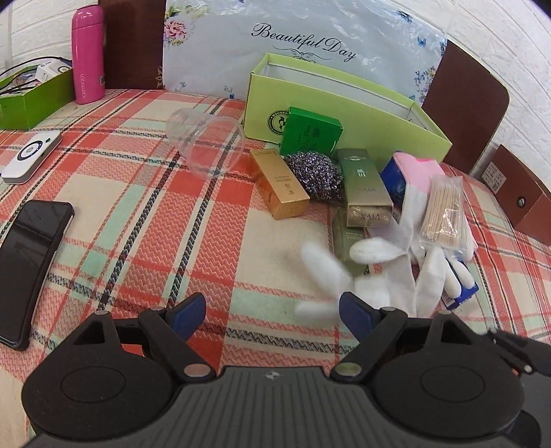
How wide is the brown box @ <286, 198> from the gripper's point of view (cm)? 3.6 cm
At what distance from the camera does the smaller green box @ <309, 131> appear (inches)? 10.9 in
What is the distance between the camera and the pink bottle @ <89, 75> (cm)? 30.5 cm
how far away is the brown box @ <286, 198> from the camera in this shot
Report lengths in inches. 8.8 in
